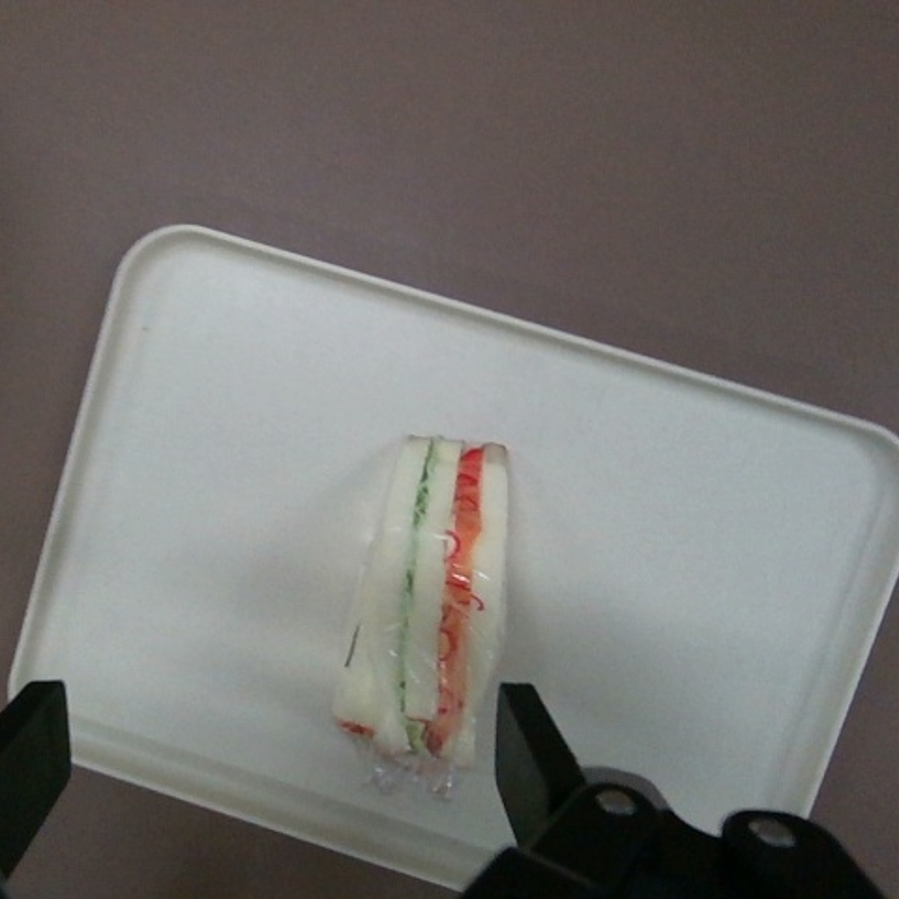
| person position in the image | not in frame |
